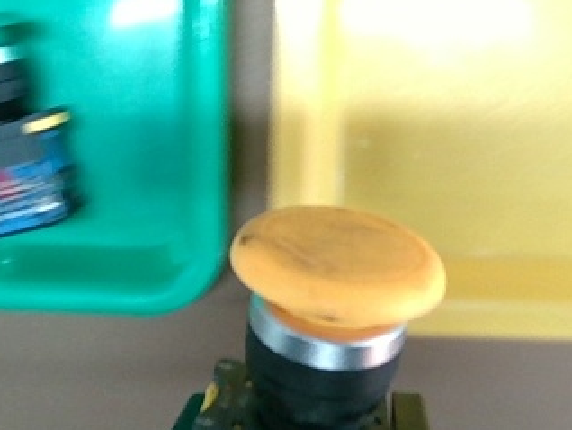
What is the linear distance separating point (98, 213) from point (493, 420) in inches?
7.39

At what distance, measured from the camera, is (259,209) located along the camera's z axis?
11.21 inches

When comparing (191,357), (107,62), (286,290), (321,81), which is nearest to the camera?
(286,290)

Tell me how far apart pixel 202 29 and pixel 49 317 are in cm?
13.8

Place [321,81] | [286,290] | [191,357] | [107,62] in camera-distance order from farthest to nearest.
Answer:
[191,357] → [107,62] → [321,81] → [286,290]

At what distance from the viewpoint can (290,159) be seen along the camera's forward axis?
9.93 inches

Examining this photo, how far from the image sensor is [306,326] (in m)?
0.122

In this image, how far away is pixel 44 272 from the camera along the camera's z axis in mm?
281

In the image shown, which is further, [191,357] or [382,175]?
[191,357]

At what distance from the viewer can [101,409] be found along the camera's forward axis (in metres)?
0.308

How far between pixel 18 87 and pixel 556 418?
10.03 inches

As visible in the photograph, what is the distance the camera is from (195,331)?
29.8 centimetres

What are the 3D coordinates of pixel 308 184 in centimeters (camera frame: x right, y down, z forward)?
(0.9, -1.1, 25.8)

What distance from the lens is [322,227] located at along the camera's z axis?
13.7cm

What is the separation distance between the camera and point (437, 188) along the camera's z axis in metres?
0.277

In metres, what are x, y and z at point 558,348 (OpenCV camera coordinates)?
(0.116, 0.057, 0.288)

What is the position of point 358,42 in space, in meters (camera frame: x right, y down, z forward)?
(0.028, -0.067, 0.267)

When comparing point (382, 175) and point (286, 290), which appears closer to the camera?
point (286, 290)

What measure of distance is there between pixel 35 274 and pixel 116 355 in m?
0.050

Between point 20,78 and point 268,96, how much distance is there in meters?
0.090

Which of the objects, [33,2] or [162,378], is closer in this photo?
[33,2]

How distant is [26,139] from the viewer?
25.7 cm

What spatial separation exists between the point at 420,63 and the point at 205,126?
8.6 cm
